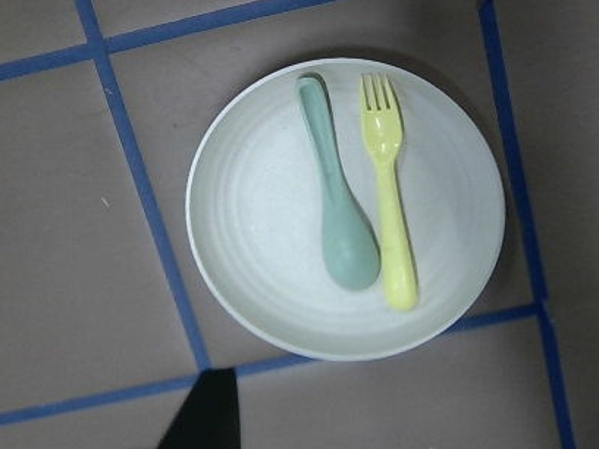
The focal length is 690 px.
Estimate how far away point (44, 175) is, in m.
0.45
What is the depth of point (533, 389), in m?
0.50
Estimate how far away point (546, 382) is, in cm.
50.1
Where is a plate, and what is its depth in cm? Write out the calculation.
Location: (251, 192)
Endpoints: (185, 209), (504, 209)
Size in the image = 504 − 185 = 319 px
Real size ≈ 20.7 cm
Depth = focal length × real size ÷ size in the image = 690 × 20.7 ÷ 319 = 44.8 cm
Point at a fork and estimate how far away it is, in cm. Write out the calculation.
Location: (382, 131)
Endpoints: (374, 74), (406, 309)
Size in the image = √((406 − 374)² + (309 − 74)²) = 237 px
Real size ≈ 16.0 cm
Depth = focal length × real size ÷ size in the image = 690 × 16.0 ÷ 237 = 46.6 cm
